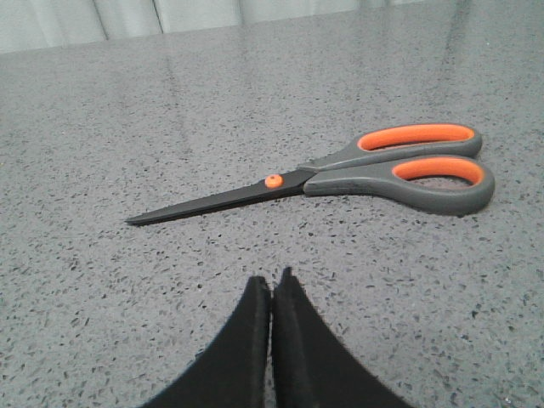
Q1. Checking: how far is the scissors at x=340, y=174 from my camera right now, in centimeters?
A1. 22.5 cm

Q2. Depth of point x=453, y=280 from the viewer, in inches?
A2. 6.7 in

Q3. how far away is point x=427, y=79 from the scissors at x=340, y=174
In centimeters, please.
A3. 17.1 cm

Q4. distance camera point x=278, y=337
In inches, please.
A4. 3.8 in

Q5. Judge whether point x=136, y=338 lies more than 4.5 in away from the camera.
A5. yep

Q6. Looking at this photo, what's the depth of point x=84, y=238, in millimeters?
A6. 217 mm

